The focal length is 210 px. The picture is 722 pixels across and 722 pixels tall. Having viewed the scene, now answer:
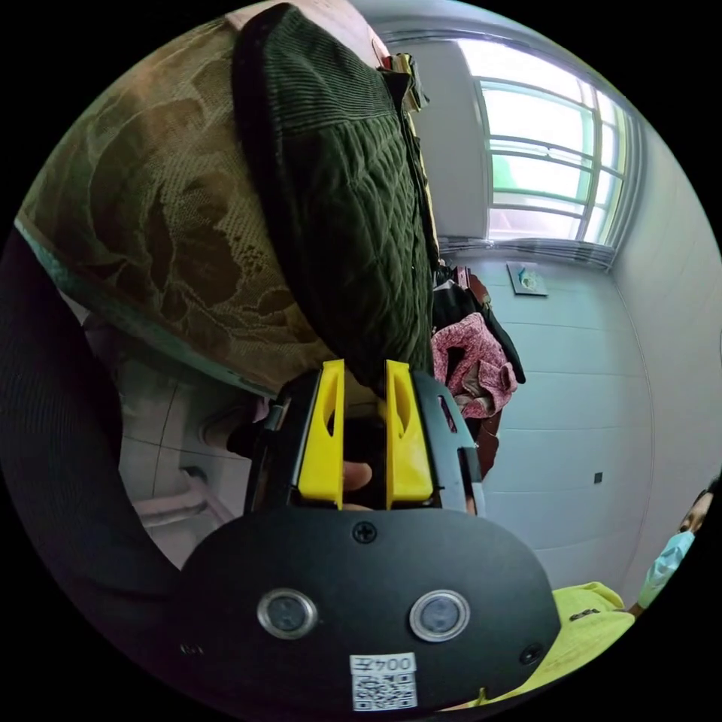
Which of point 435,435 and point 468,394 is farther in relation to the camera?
point 468,394

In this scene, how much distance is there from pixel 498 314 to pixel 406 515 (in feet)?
7.65

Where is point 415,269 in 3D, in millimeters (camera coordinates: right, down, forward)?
(77, -143, 287)

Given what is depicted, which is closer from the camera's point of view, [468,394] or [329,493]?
[329,493]

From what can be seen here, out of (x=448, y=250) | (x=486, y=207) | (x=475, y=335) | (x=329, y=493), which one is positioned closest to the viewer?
(x=329, y=493)

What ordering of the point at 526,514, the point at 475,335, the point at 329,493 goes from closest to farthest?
1. the point at 329,493
2. the point at 475,335
3. the point at 526,514

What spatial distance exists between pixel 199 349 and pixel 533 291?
8.823 feet

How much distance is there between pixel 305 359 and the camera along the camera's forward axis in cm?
17.6

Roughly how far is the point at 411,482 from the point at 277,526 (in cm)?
4.4

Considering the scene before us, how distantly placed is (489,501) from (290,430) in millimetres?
1931

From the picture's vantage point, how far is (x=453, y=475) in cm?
6.5

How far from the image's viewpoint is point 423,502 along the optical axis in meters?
0.06

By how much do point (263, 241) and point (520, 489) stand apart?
2066 mm

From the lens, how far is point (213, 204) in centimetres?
6.1

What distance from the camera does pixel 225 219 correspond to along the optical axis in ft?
0.22

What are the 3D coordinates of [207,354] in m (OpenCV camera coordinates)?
(-0.126, -0.011, 0.145)

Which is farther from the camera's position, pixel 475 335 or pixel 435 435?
pixel 475 335

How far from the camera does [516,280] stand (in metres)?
1.89

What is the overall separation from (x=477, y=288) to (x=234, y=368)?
2369mm

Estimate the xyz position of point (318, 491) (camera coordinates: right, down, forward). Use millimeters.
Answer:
(-14, 40, 61)

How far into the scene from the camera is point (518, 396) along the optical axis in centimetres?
155.5

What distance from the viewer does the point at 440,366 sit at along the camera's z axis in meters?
0.75

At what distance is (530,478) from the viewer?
4.181 feet
